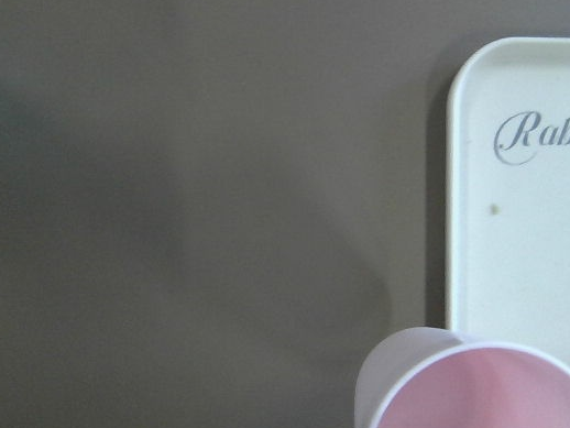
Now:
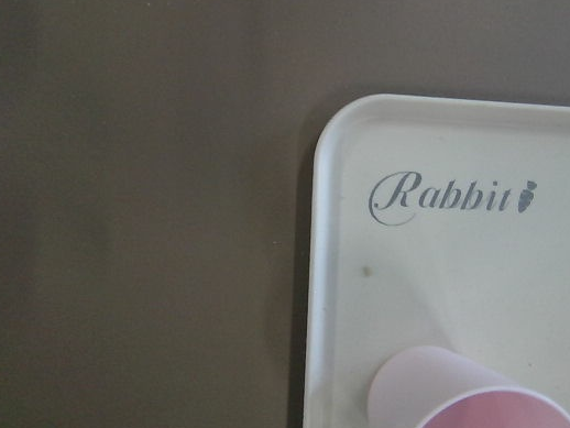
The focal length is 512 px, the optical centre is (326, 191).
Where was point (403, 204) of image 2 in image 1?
[525, 143]
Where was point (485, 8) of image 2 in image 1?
out of view
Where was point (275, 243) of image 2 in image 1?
[410, 189]
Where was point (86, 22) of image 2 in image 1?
out of view
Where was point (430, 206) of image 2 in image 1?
[550, 143]
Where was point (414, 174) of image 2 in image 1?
[534, 114]
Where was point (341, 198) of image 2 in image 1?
[469, 142]
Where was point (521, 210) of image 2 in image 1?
out of view
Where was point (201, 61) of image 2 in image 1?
[330, 14]
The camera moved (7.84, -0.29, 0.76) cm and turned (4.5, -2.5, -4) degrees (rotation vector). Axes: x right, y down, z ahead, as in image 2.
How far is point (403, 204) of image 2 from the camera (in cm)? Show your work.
Match in image 1: (525, 143)
Lens distortion: small
Without the rotation = (525, 143) rotated by (-4.5, 2.5, 4) degrees = (552, 198)
Shift in x = 552 - 403 = 149 px
Pixels from centre = 552 - 326 = 226 px
Depth = (focal length * move right - pixels from centre * move ahead) / shift = (512 * 7.84 - 226 * 0.76) / 149 = (4014.08 - 171.76) / 149 = 3842.32 / 149 = 25.8 cm
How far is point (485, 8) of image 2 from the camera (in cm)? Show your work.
Match in image 1: out of view, so can't triangulate
Estimated depth ≈ 26.5 cm
